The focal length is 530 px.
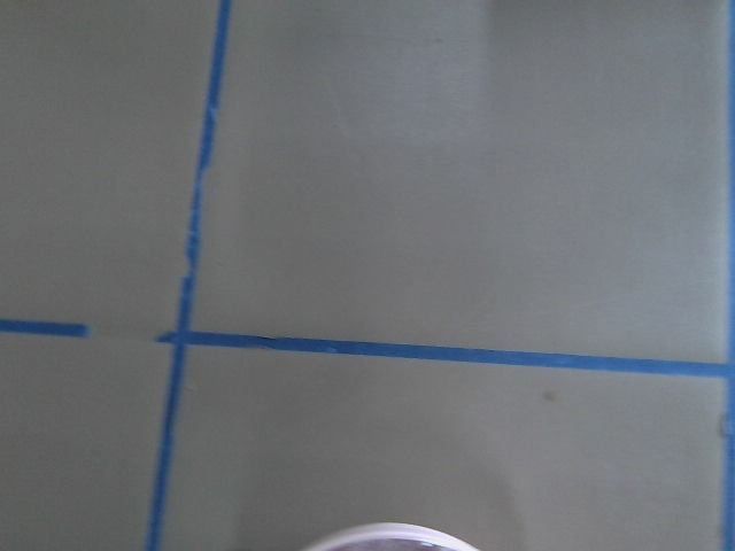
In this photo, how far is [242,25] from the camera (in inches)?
16.95

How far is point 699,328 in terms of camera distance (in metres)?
0.380

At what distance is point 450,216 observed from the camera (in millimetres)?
401

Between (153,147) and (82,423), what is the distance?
0.713 feet

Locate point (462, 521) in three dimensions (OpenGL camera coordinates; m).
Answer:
(0.065, -0.174, -0.372)

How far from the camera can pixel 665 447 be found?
1.219ft

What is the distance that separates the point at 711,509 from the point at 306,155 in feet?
1.265

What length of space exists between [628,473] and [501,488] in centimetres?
8.9

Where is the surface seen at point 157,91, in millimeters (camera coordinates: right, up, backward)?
(-170, 147, -427)

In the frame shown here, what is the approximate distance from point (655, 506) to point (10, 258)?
51.2 cm

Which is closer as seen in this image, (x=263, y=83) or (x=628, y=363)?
(x=628, y=363)

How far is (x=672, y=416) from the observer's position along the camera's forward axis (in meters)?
0.374

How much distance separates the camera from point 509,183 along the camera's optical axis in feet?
1.317

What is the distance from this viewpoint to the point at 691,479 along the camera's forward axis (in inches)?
14.48

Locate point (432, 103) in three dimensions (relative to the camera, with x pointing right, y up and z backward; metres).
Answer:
(0.049, 0.132, -0.413)

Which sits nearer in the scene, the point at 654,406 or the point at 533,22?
the point at 654,406

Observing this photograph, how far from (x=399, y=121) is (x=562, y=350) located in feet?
0.694

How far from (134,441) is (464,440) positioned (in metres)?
0.241

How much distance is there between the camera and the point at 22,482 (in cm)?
39.2

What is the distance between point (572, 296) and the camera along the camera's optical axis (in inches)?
15.28
